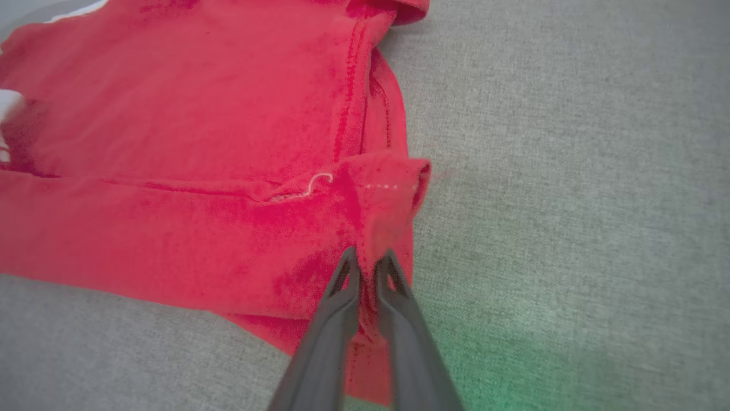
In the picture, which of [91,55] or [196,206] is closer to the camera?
[196,206]

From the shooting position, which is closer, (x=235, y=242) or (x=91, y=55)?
(x=235, y=242)

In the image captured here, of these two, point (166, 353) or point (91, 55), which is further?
point (91, 55)

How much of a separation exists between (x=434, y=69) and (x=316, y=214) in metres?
0.11

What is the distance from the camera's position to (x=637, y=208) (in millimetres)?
114

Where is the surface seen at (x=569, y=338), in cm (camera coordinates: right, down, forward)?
(7.5, 4.9, 10.0)

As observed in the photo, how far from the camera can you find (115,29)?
0.22m

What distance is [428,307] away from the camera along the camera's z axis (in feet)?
0.36

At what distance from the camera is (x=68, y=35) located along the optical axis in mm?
233

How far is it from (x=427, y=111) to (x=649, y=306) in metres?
0.12

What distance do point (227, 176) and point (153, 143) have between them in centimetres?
5.8

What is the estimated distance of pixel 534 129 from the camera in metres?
0.13

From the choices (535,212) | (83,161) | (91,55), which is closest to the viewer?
(535,212)

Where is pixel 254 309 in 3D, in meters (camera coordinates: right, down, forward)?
(-0.044, 0.042, 0.114)

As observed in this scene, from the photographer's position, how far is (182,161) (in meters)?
0.15

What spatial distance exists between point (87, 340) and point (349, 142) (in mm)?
161

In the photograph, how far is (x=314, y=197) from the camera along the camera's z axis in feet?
0.40

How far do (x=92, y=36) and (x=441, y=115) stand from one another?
0.30 m

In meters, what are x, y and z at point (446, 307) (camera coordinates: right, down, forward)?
(0.032, 0.040, 0.110)

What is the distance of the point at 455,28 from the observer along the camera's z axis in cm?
17.0

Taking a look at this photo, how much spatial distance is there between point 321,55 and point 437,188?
0.347ft

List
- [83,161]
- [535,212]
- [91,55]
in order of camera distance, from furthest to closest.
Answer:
1. [91,55]
2. [83,161]
3. [535,212]

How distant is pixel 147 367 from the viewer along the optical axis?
0.12 metres
